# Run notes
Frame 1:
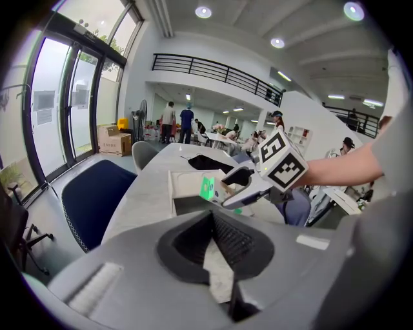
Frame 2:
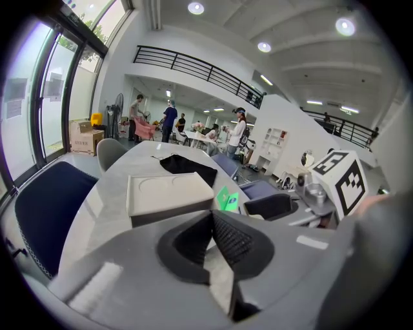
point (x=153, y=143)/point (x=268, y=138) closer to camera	point (x=153, y=143)
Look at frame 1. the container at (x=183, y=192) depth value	29.1cm
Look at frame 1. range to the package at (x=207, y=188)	23.6cm
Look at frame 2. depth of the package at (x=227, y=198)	15.9cm
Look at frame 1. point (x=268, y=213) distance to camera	35.8cm
